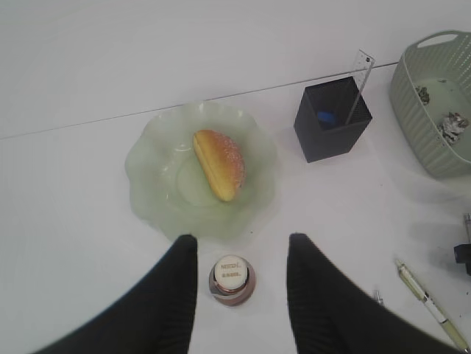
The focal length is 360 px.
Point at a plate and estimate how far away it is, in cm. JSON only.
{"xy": [148, 178], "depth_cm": 52.7}
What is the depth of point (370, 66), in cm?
46.9
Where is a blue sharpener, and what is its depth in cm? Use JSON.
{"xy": [327, 119], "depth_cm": 55.2}
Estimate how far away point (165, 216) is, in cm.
50.7
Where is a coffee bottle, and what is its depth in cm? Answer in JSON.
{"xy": [232, 276], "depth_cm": 34.9}
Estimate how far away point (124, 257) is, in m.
0.519
